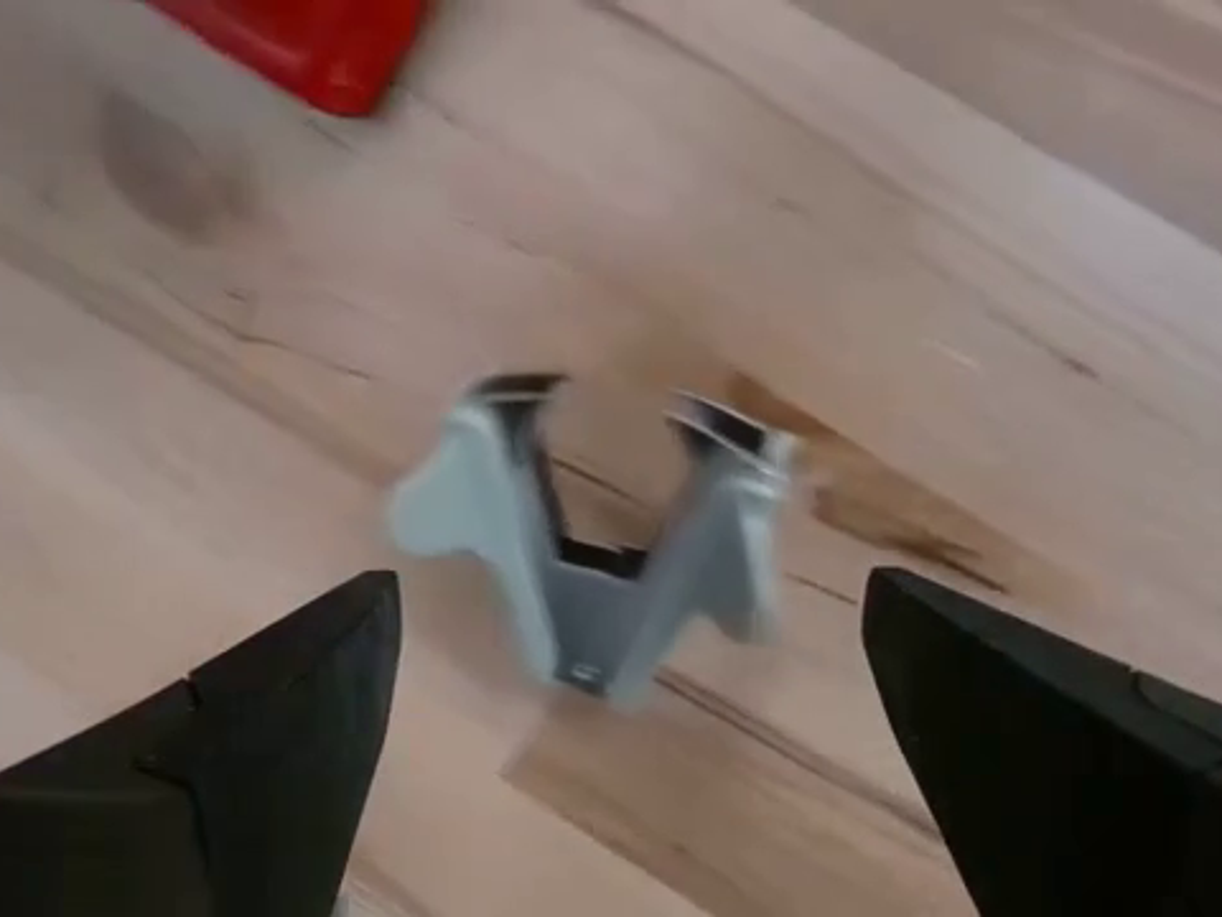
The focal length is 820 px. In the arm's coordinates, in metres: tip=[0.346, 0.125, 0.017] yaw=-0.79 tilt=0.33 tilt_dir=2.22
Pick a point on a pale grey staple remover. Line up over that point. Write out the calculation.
Pale grey staple remover: pixel (599, 599)
Where the gripper would land: (657, 579)
Error right in the picture ≈ -0.008 m
Error up in the picture ≈ -0.006 m
Picture right, in the arm's axes = (cos(yaw), sin(yaw)) = (cos(-0.79), sin(-0.79)) = (0.704, -0.710)
Picture up, in the arm's axes = (-sin(yaw), cos(yaw)) = (0.710, 0.704)
Move = error right × picture right + error up × picture up = -0.008 × (0.704, -0.710) + (-0.006) × (0.710, 0.704) = (-0.010, 0.001) m
New position = tip + move = (0.346, 0.125) + (-0.010, 0.001) = (0.336, 0.126) m
Length of the move = √((-0.010)² + 0.001²) = 0.010 m
Lined up to begin with (within 0.02 m)? 0.010 < 0.02, so yes
